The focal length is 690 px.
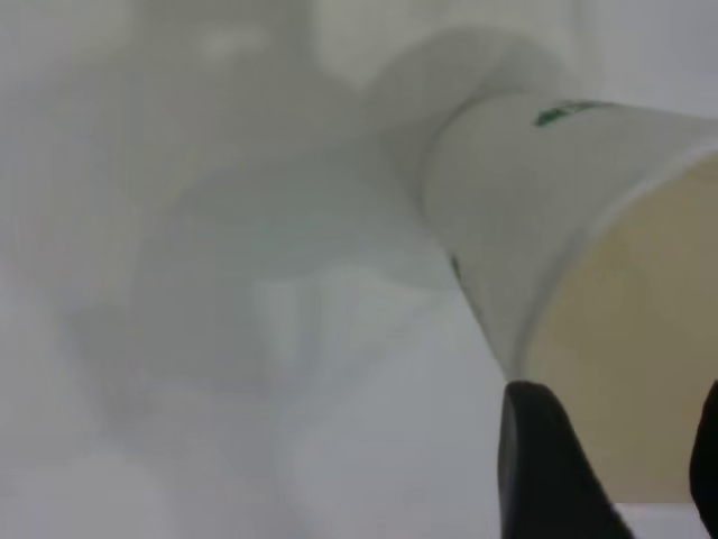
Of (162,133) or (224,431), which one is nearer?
(162,133)

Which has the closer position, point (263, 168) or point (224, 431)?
point (263, 168)

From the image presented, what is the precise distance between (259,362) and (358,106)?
0.11 metres

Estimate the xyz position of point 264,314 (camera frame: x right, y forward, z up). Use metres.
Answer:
(-0.041, 0.275, -0.015)

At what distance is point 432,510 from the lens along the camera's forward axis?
0.34 meters

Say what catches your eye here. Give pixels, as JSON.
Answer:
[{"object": "cup", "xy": [526, 202]}]

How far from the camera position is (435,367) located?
30.1 cm

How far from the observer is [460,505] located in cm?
33.7

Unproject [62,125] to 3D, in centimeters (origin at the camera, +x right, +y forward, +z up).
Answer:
(-10.1, 23.1, 5.1)

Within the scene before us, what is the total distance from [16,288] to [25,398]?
0.154 ft

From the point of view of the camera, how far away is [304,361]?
0.29 meters

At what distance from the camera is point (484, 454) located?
1.072 ft

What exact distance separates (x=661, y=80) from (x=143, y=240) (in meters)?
0.20

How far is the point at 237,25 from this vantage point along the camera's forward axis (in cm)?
22.9

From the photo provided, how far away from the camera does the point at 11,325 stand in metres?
0.26

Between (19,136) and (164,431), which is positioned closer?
(19,136)

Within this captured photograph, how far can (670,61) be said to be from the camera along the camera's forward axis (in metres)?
0.26

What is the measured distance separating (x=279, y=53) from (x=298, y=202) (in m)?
0.05
